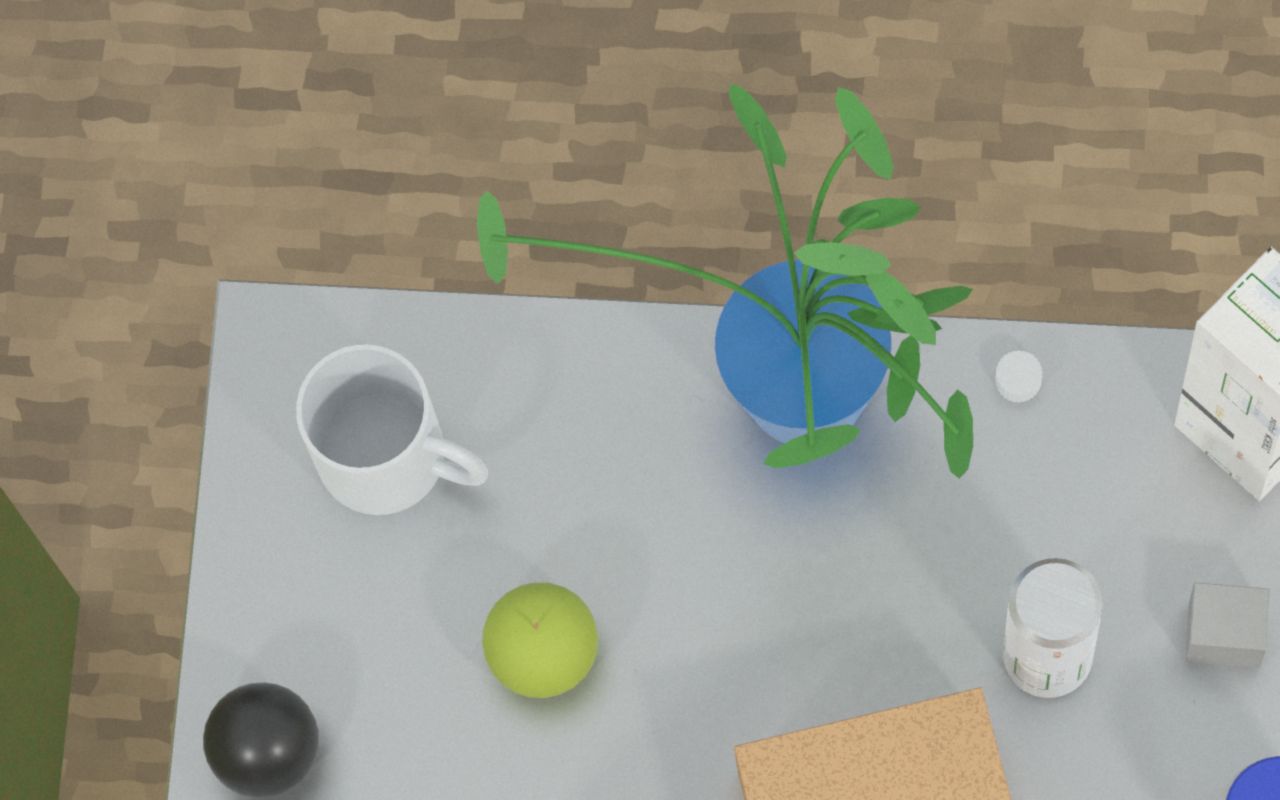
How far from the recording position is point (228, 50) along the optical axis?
12.418 feet

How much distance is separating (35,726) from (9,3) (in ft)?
2.197

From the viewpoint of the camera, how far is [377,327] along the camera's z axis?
2749mm

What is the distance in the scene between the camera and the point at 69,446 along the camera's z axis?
3693mm

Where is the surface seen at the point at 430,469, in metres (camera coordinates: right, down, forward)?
(-0.126, 0.042, 2.690)

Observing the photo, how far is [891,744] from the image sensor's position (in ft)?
8.453

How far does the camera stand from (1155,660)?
8.739 feet

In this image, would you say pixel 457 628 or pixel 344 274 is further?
pixel 344 274

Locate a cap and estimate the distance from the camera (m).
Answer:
(1018,376), 2.701 m

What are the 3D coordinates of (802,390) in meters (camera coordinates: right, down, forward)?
(0.095, -0.006, 2.625)

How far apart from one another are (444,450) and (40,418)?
1.129 m

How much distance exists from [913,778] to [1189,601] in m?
0.219

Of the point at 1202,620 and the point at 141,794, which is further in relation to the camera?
the point at 141,794

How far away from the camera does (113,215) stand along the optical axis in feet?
12.298

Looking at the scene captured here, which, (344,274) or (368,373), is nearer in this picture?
(368,373)

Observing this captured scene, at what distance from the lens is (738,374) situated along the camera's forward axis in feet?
8.629

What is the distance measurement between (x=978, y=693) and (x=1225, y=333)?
25.8 centimetres

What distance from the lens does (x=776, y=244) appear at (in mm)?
3710

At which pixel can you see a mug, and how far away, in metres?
(377, 432), 2.726 metres
